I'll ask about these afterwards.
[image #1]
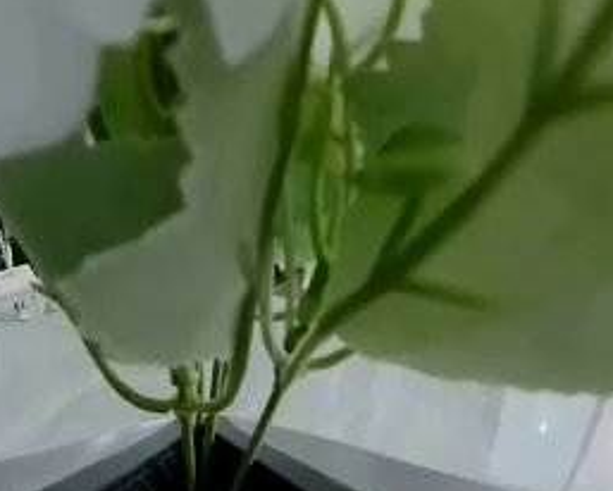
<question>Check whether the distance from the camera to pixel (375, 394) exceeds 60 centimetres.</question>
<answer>no</answer>
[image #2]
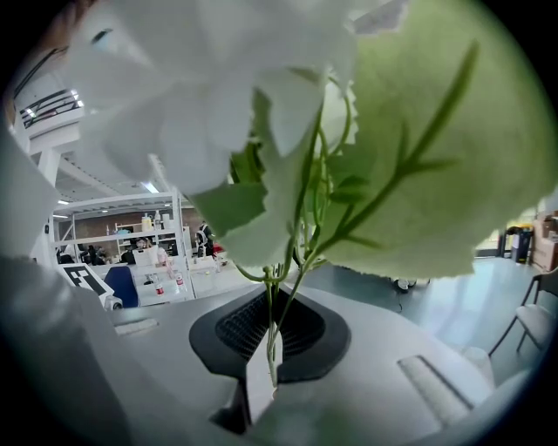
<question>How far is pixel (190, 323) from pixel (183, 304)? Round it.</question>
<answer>20 centimetres</answer>
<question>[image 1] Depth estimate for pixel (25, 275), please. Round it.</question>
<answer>209 centimetres</answer>
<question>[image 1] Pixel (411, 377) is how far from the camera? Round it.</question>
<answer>38 centimetres</answer>
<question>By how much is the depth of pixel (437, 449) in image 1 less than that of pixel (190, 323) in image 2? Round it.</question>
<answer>15 centimetres</answer>
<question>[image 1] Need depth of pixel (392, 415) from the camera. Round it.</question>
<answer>32 centimetres</answer>
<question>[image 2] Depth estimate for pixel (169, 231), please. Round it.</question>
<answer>127 centimetres</answer>
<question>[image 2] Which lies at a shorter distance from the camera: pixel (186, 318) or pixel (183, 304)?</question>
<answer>pixel (186, 318)</answer>
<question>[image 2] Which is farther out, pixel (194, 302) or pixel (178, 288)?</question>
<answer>pixel (178, 288)</answer>
